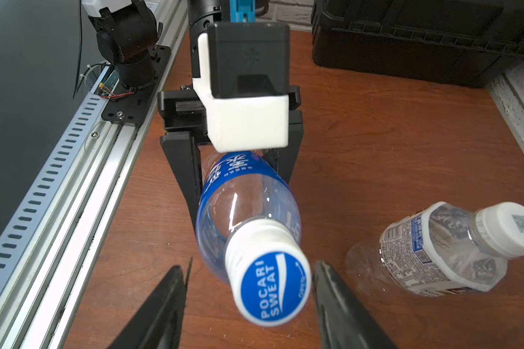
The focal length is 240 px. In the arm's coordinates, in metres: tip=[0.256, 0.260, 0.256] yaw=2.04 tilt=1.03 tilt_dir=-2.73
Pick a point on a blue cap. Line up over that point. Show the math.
Blue cap: at (272, 288)
Where the gripper would land: (253, 279)
Error right in the image ≈ 0.004 m
Error up in the image ≈ -0.003 m
Image right, in the arm's axes = (cos(yaw), sin(yaw)) = (cos(2.04), sin(2.04)) = (-0.452, 0.892)
Image up, in the arm's axes = (-sin(yaw), cos(yaw)) = (-0.892, -0.452)
Move = error right × image right + error up × image up = 0.004 × (-0.452, 0.892) + (-0.003) × (-0.892, -0.452) = (0.001, 0.005) m
Goal = tip + move = (0.256, 0.260) + (0.001, 0.005) = (0.257, 0.265) m
Distance to move = √(0.001² + 0.005²) = 0.005 m
Lined up already (within 0.02 m)? 0.005 < 0.02, so yes
